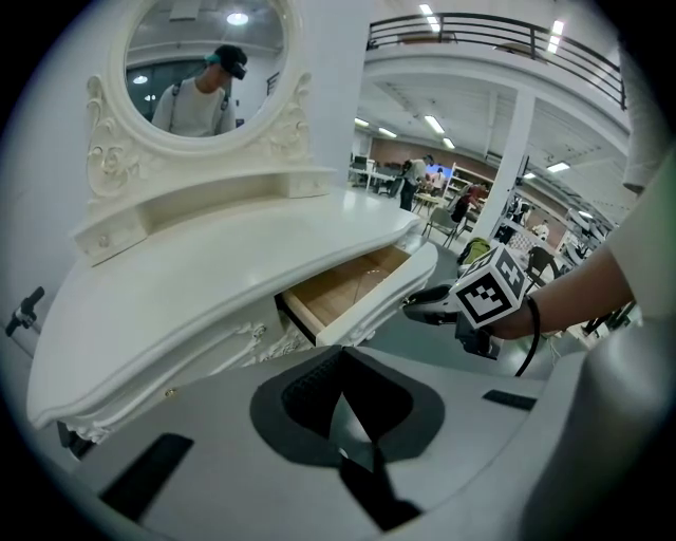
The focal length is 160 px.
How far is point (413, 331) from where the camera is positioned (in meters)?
1.012

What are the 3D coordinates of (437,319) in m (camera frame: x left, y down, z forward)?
(-0.156, 0.083, 0.223)

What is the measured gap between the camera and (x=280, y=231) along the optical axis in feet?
0.922

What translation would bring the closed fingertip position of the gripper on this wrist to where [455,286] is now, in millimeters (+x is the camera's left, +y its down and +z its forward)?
(-136, -29, 62)

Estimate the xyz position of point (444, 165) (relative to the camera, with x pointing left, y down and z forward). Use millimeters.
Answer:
(-3704, -3602, 4490)

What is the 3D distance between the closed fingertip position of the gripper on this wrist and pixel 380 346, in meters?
0.941

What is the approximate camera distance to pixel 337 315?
0.317 metres

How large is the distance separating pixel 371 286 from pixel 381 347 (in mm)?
695

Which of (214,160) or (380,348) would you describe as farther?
(380,348)

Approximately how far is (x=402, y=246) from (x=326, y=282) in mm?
302

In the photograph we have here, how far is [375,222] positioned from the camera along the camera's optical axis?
1.225 feet

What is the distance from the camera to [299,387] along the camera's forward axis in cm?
6.5

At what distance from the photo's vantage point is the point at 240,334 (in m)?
0.193

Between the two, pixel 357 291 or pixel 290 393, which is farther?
pixel 357 291

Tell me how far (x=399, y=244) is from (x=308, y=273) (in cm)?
38.4

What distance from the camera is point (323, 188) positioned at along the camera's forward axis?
499 millimetres

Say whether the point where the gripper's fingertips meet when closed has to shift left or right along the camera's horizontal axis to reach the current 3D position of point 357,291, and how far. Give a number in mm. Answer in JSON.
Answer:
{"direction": "right", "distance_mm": 36}

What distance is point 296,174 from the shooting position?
0.413 meters

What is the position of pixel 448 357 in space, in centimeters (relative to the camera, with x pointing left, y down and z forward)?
(-70.9, 59.1, 83.9)

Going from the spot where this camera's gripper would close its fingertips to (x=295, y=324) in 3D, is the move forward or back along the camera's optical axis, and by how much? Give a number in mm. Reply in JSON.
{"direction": "forward", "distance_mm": 141}

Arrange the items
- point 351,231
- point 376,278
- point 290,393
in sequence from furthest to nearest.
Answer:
1. point 376,278
2. point 351,231
3. point 290,393

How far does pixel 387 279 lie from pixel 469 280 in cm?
12.7

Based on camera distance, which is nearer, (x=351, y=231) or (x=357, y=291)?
(x=351, y=231)

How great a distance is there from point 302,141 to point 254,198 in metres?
0.257

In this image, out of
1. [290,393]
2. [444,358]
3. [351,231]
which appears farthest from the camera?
[444,358]

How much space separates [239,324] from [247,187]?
16.11 inches

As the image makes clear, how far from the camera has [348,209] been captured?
0.426 meters
